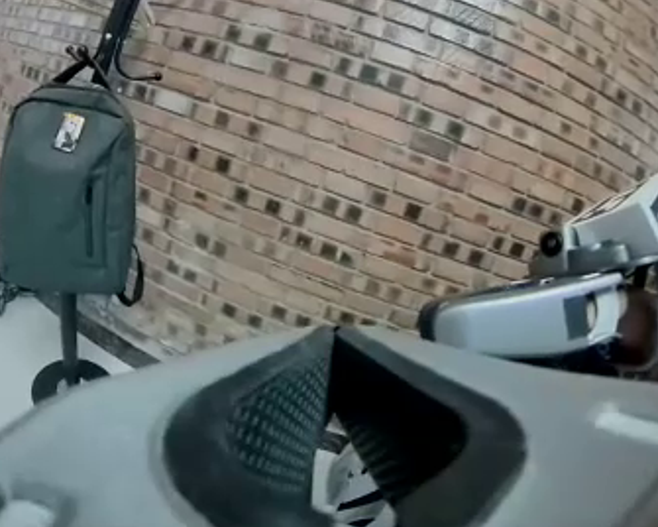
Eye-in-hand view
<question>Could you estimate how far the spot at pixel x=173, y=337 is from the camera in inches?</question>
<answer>The range from the camera to the spot at pixel x=173, y=337 is 39.5 inches.</answer>
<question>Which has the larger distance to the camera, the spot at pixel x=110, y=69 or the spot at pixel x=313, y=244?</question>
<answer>Comparing the spot at pixel x=313, y=244 and the spot at pixel x=110, y=69, the more distant object is the spot at pixel x=313, y=244.</answer>
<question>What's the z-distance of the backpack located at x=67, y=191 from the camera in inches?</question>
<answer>The backpack located at x=67, y=191 appears at a camera distance of 17.7 inches.</answer>
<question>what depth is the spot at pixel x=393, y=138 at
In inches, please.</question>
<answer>The spot at pixel x=393, y=138 has a depth from the camera of 27.6 inches.</answer>
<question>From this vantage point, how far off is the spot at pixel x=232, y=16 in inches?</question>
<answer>The distance between the camera and the spot at pixel x=232, y=16 comes out to 24.0 inches.</answer>
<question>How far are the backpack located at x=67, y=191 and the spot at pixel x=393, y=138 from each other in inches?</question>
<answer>A straight line from the backpack located at x=67, y=191 to the spot at pixel x=393, y=138 would be 29.2 inches long.</answer>
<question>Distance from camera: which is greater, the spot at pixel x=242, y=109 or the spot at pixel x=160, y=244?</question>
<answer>Looking at the spot at pixel x=242, y=109 and the spot at pixel x=160, y=244, the one further back is the spot at pixel x=160, y=244.</answer>
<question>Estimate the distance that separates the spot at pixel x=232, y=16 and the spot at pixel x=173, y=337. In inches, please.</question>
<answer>From the spot at pixel x=232, y=16 to the spot at pixel x=173, y=337 it is 41.2 inches.</answer>
